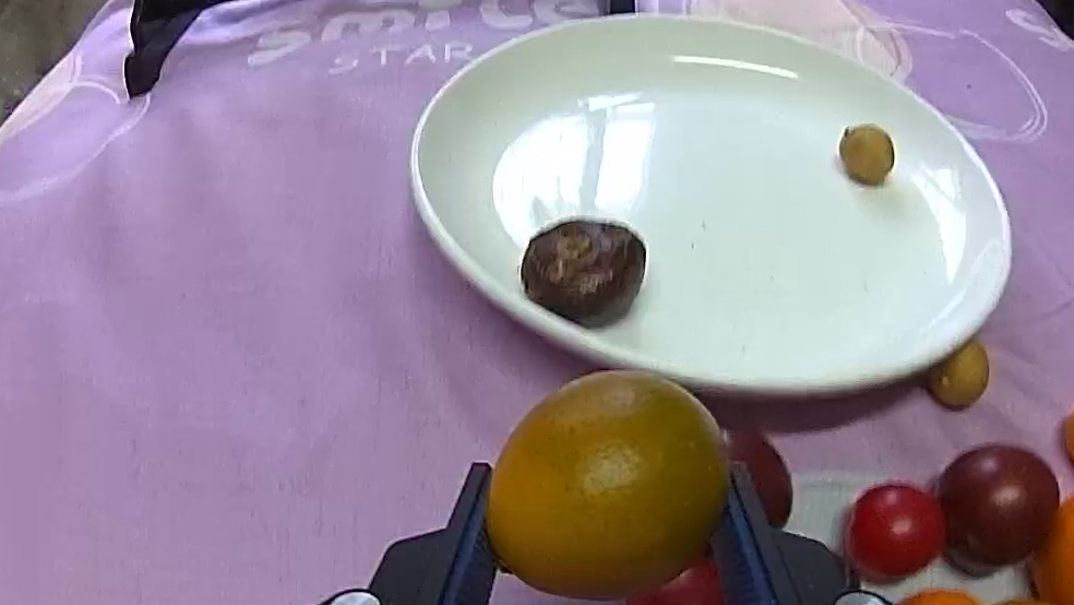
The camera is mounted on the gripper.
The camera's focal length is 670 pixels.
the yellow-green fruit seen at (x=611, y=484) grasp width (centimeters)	4
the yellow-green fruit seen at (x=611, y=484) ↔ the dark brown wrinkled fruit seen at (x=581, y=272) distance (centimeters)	13
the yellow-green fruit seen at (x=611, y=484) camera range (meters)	0.10
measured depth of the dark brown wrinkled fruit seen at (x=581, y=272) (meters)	0.22
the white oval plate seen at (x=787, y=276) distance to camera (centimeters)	26
